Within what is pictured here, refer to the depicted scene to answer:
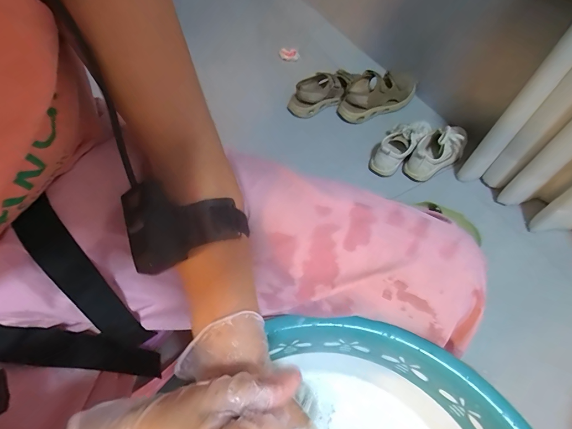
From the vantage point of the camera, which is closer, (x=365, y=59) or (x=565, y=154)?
(x=565, y=154)

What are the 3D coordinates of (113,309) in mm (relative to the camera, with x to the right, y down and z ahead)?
(-171, 95, 309)

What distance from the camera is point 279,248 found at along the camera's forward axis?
11.14 inches

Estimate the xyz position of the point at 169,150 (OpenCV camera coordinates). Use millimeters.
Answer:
(-95, -52, 254)

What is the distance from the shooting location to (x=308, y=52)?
4.068ft

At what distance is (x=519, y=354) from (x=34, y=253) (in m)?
0.943

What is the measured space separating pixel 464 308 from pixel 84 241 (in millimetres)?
324

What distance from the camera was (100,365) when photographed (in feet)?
1.106

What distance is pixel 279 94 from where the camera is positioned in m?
1.414

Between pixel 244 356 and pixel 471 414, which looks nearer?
pixel 244 356

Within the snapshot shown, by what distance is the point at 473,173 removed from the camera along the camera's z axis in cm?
85.0

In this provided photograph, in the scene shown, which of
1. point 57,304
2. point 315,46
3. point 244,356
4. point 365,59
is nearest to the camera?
point 244,356

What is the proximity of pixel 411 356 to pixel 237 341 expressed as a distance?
0.568 ft

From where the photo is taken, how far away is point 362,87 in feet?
3.067

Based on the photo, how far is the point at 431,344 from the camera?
0.939 ft

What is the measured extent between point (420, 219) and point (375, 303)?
0.256 ft

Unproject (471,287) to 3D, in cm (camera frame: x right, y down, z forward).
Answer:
(14.1, 5.6, 23.7)

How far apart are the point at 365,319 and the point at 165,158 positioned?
23.1 cm

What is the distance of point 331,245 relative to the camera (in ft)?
0.858

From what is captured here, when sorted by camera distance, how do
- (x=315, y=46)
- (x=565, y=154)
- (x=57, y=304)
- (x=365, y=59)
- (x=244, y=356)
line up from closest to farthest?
(x=244, y=356) → (x=57, y=304) → (x=565, y=154) → (x=365, y=59) → (x=315, y=46)

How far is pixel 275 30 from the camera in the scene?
138.8 cm

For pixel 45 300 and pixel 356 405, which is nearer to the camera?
pixel 45 300
